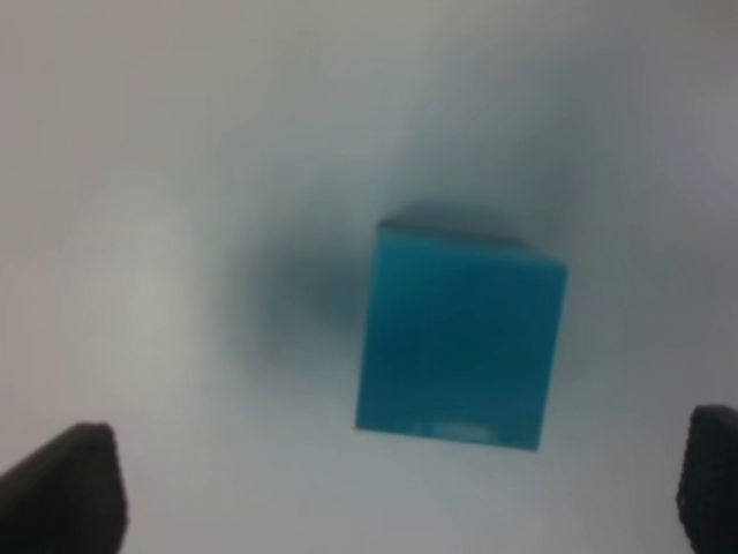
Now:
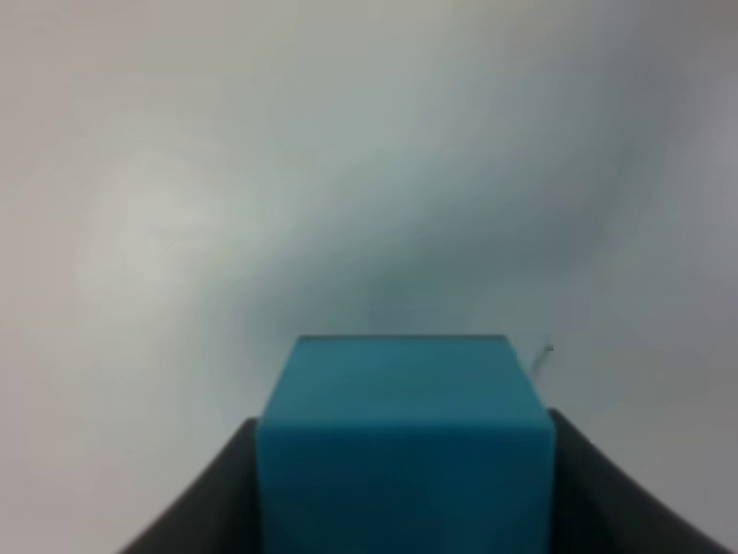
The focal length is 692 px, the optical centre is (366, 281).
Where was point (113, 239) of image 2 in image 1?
[88, 273]
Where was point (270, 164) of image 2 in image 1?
[208, 172]
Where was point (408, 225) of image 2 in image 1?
[345, 196]
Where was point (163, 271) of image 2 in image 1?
[138, 292]
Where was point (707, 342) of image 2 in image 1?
[648, 235]
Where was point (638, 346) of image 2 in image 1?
[584, 255]
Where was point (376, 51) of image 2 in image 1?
[275, 48]
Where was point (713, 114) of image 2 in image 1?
[593, 25]
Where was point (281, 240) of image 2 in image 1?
[236, 238]
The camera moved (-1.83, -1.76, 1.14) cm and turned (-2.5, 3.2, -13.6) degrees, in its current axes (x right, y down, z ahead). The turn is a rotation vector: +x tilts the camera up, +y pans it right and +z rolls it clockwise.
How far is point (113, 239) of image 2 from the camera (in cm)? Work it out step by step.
Match in image 1: (88, 273)
Lens distortion: small
Corrected for the turn = (88, 273) rotated by (2.5, -3.2, 13.6) degrees = (55, 171)
Parallax in y = 171 - 239 = -68 px
Pixels from centre = 171 - 281 = -110 px
Depth = (focal length * move down - pixels from centre * move ahead) / parallax = (692 * (-1.76) - (-110) * 1.14) / (-68) = (-1217.92 - (-125.4)) / (-68) = -1092.52 / (-68) = 16.1 cm
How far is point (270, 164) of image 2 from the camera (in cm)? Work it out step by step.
Match in image 1: (208, 172)
Lens distortion: small
Corrected for the turn = (208, 172) rotated by (2.5, -3.2, 13.6) degrees = (200, 100)
Parallax in x = 200 - 270 = -70 px
Pixels from centre = 200 - 366 = -166 px
Depth = (focal length * move right - pixels from centre * move ahead) / parallax = (692 * (-1.83) - (-166) * 1.14) / (-70) = (-1266.36 - (-189.24)) / (-70) = -1077.12 / (-70) = 15.4 cm
